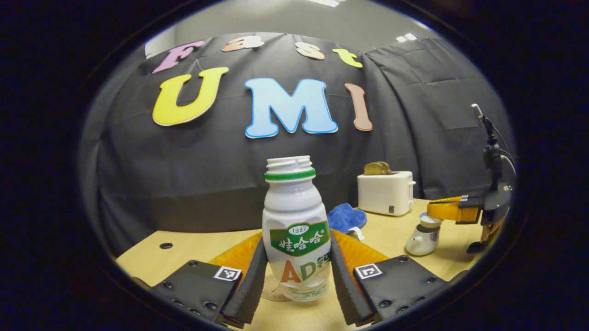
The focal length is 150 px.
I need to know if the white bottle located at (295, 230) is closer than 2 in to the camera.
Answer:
No.
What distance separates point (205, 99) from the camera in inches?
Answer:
16.8
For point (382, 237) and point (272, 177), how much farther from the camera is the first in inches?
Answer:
6.9
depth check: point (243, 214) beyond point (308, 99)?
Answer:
No.
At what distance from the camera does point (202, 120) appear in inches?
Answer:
17.1
